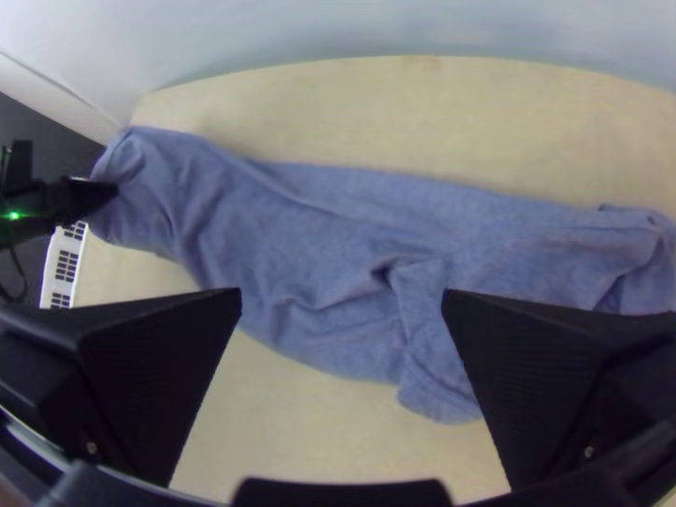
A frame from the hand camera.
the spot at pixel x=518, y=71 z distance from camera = 22.4 centimetres
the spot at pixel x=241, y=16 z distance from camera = 30.6 centimetres
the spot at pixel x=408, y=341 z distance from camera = 22.2 centimetres
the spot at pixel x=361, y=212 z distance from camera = 25.8 centimetres
